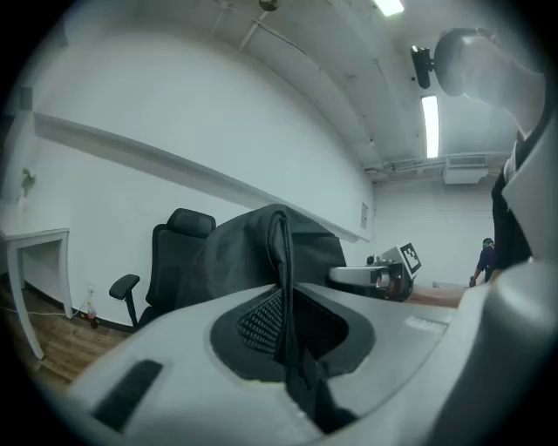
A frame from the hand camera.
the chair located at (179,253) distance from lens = 32 in.
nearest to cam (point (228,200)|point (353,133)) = Point (228,200).
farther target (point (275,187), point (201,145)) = Point (275,187).
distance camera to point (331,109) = 65 in.
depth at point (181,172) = 35 in.
